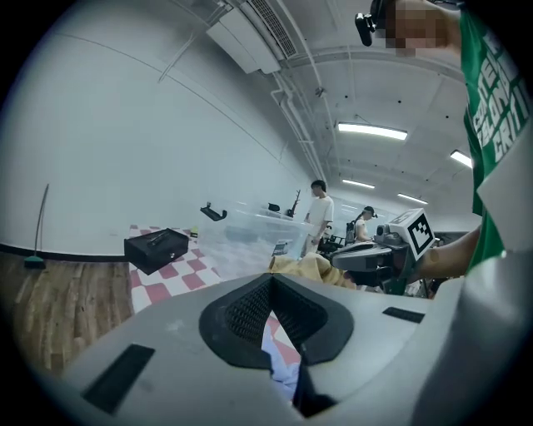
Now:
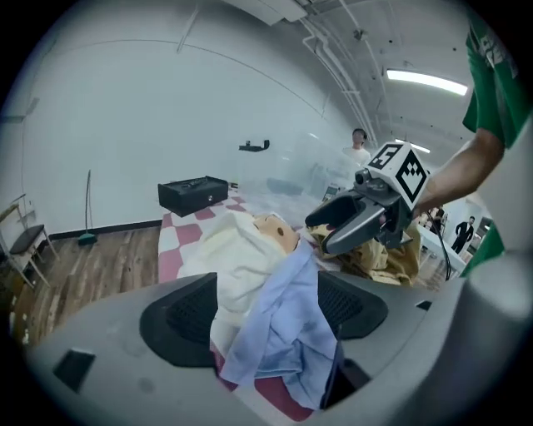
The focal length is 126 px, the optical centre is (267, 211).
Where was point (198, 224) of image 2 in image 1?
[164, 283]
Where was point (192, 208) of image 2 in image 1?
[157, 265]
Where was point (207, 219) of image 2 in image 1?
[172, 277]
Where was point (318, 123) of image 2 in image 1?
[275, 168]
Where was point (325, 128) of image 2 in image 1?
[281, 172]
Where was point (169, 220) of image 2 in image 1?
[137, 279]
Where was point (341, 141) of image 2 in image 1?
[296, 183]
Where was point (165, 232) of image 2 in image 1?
[136, 291]
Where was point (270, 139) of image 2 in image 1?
[227, 209]
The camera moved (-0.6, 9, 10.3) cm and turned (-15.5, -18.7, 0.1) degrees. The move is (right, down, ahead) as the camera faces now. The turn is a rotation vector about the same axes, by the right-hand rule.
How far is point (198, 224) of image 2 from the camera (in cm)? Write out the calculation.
In image 1: (164, 283)
Lens distortion: too large to triangulate
Depth: about 33.4 cm
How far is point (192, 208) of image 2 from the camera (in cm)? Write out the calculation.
In image 1: (157, 265)
Lens distortion: too large to triangulate
Depth: about 37.1 cm
